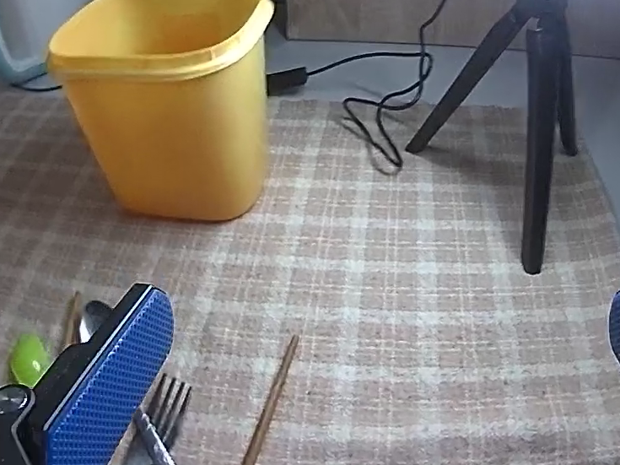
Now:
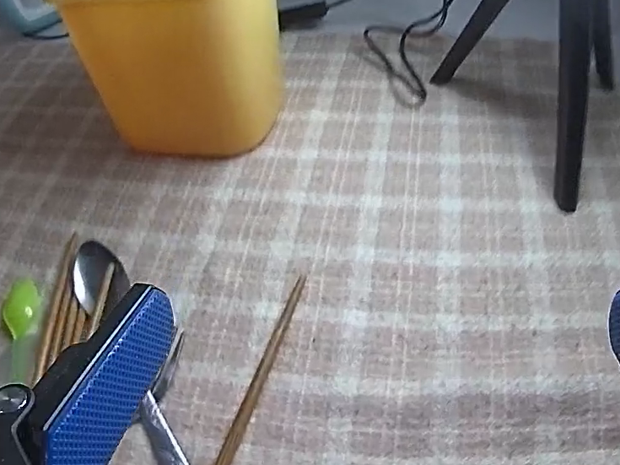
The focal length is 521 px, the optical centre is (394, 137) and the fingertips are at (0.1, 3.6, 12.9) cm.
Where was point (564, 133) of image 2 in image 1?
[531, 199]
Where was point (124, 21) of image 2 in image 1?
[125, 98]
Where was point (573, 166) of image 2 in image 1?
[538, 230]
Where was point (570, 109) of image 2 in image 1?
[536, 176]
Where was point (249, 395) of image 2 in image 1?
[253, 442]
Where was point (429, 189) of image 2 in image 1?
[407, 254]
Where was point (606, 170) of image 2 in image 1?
[569, 232]
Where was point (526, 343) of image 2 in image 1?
[498, 392]
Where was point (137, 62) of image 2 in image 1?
[136, 134]
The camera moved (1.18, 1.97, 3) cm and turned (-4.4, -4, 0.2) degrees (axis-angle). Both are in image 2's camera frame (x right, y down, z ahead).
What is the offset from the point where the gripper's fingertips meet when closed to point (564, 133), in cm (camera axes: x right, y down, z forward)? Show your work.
Match in image 1: (531, 199)
Lens distortion: too large to triangulate
Depth ≈ 29.2 cm
Right of the camera ≈ 9.9 cm
Down from the camera ≈ -0.2 cm
Offset = (right, down, depth) - fingertips = (9.9, -0.2, 29.2) - (0.1, 3.6, 12.9) = (9.8, -3.8, 16.3) cm
Is that point where the fingertips would close? no
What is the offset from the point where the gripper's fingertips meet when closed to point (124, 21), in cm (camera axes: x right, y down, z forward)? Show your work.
Match in image 1: (125, 98)
Lens distortion: too large to triangulate
Depth ≈ 25.6 cm
Right of the camera ≈ -15.0 cm
Down from the camera ≈ -6.4 cm
Offset = (right, down, depth) - fingertips = (-15.0, -6.4, 25.6) - (0.1, 3.6, 12.9) = (-15.1, -10.0, 12.7) cm
Is that point where the fingertips would close? no
